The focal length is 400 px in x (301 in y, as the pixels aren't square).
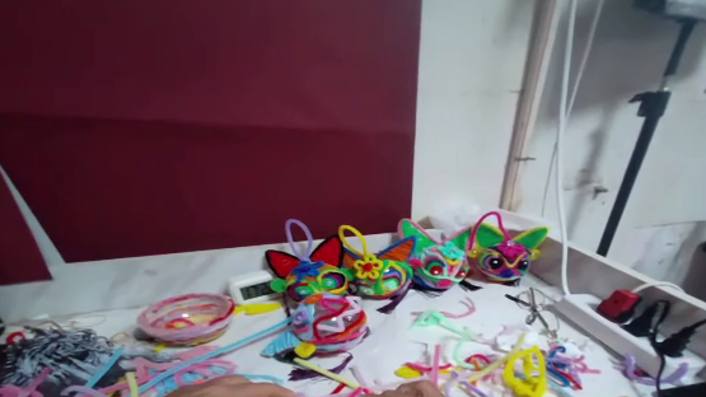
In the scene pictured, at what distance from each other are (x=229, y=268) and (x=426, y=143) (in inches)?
15.11

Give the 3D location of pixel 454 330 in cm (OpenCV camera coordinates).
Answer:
(12.8, 21.3, 45.8)

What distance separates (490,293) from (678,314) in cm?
23.7

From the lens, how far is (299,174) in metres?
0.60

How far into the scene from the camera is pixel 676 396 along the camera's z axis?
317mm

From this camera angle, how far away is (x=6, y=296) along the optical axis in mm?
550

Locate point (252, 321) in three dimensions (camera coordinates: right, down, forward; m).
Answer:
(-0.139, 0.217, 0.518)

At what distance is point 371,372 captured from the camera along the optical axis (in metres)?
0.39

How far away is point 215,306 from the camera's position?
0.53 metres

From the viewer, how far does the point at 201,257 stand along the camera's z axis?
0.58 m

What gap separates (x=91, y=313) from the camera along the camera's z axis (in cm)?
56.8

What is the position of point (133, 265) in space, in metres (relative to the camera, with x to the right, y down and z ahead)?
(-0.301, 0.123, 0.570)

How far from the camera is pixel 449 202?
0.70 m

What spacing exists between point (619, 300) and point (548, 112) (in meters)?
0.40

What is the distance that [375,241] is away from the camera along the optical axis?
630 mm

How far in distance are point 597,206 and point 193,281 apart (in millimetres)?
743
